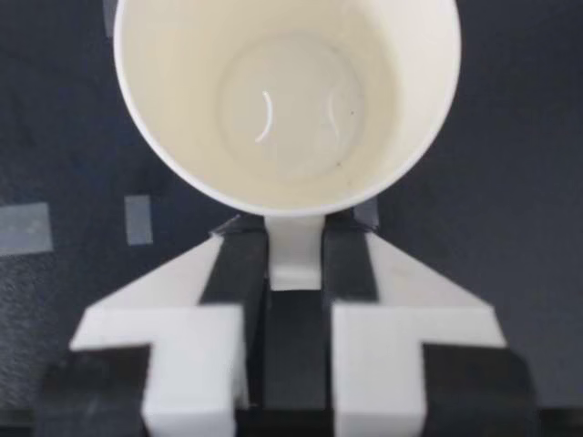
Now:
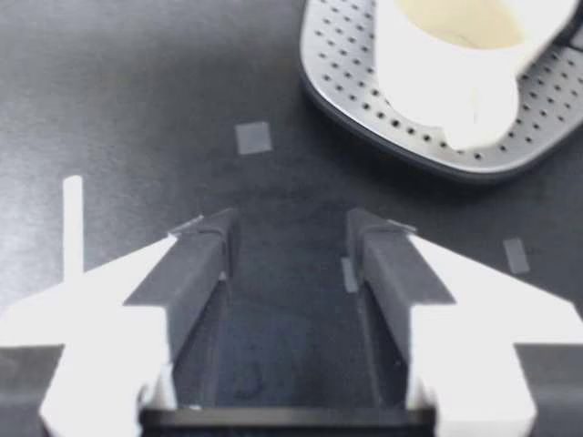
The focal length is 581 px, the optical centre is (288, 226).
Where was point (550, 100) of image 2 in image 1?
out of view
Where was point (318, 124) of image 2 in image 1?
out of view
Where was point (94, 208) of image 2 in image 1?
out of view
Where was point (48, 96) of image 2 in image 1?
out of view
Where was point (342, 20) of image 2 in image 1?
out of view
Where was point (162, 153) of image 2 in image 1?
out of view
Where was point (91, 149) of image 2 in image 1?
out of view
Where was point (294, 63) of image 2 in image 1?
out of view
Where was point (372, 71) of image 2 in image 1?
out of view
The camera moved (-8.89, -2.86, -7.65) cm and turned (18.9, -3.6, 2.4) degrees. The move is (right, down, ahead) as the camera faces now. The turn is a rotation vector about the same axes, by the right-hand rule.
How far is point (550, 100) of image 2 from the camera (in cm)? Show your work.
In image 1: out of view, so can't triangulate
Depth ≈ 30.9 cm
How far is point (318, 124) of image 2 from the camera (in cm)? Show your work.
In image 1: out of view, so can't triangulate
Depth ≈ 34.5 cm
